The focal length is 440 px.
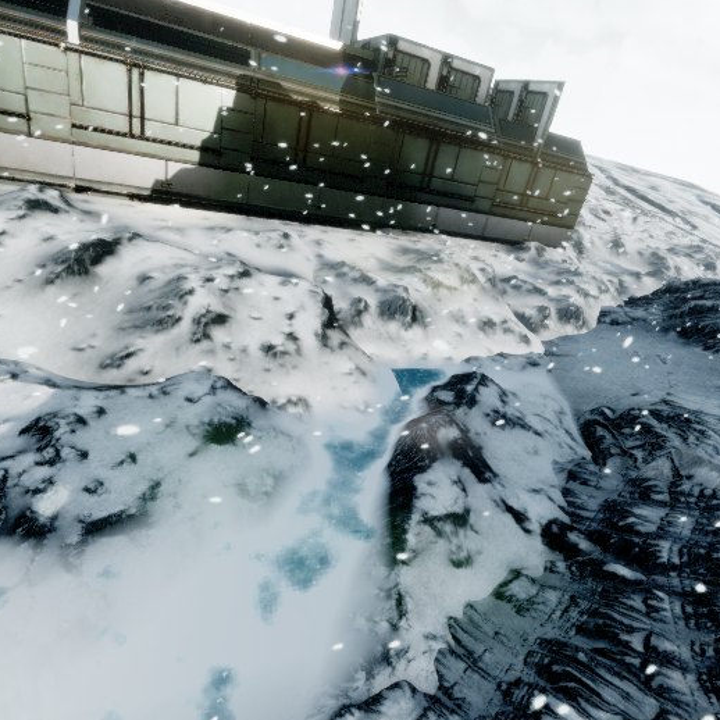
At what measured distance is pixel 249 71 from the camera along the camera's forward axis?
10286 millimetres

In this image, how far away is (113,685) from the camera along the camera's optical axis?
11.8 feet

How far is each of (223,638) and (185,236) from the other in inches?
292

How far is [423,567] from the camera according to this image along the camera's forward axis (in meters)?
4.46

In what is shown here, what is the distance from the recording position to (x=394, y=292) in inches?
342

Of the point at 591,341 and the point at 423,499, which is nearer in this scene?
the point at 423,499

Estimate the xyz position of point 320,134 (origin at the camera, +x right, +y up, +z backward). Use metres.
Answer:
(-0.96, 5.67, -10.86)

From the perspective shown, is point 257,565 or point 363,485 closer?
point 257,565

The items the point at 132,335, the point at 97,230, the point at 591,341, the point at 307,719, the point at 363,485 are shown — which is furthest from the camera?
the point at 591,341

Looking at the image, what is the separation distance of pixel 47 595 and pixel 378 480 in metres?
3.24

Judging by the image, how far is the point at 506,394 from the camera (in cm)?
754

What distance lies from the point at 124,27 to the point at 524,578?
708 inches

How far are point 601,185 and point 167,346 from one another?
110ft

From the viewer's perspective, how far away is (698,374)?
8538 millimetres

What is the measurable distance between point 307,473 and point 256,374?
5.89 feet

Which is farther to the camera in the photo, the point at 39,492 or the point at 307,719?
the point at 39,492

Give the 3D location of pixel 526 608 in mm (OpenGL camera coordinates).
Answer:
(1533, -2249, -4123)

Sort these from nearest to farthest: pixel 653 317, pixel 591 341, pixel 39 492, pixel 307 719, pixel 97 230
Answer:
pixel 307 719, pixel 39 492, pixel 97 230, pixel 591 341, pixel 653 317

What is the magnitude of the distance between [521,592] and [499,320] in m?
6.37

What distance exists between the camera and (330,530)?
16.7 ft

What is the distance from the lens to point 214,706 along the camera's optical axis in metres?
3.51

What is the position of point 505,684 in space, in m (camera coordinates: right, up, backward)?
(1.10, -2.40, -3.41)

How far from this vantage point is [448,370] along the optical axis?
8449mm
